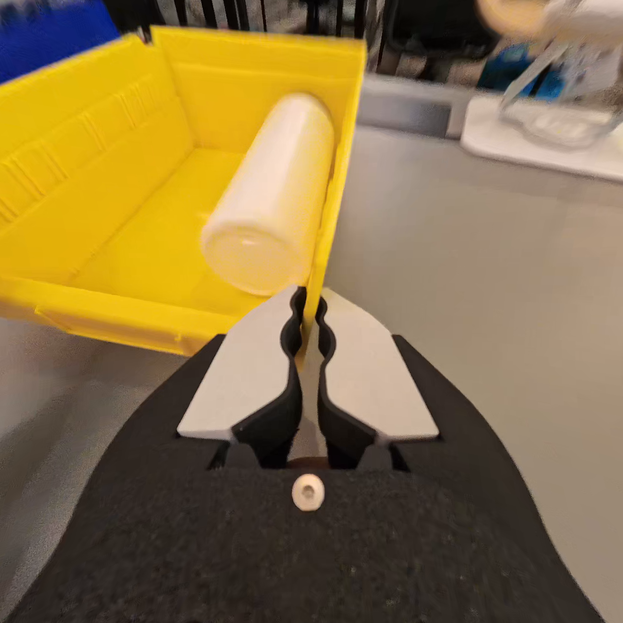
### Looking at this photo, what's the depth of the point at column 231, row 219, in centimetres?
14.6

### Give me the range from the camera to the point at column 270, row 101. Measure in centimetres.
27.4

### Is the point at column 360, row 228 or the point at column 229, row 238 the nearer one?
point at column 229, row 238

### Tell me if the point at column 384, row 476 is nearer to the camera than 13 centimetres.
yes

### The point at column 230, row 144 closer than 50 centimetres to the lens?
yes

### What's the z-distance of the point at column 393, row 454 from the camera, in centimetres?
6.0

